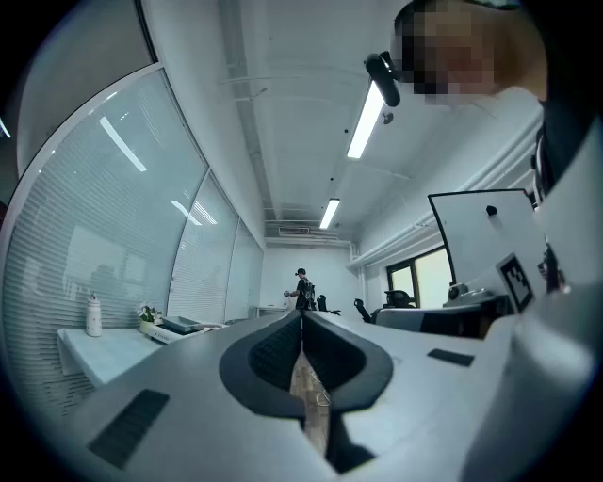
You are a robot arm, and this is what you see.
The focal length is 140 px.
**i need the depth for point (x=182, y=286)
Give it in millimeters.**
Depth: 1025 millimeters.

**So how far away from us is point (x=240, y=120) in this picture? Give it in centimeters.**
I'd estimate 181.5 centimeters.

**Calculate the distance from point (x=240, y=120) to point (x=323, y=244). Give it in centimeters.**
That's roughly 379.7 centimeters.

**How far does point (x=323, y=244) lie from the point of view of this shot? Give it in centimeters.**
I'd say 449.4 centimeters.

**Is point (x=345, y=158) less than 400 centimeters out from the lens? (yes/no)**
Yes

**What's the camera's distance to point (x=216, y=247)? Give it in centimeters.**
Depth: 165.1 centimeters.

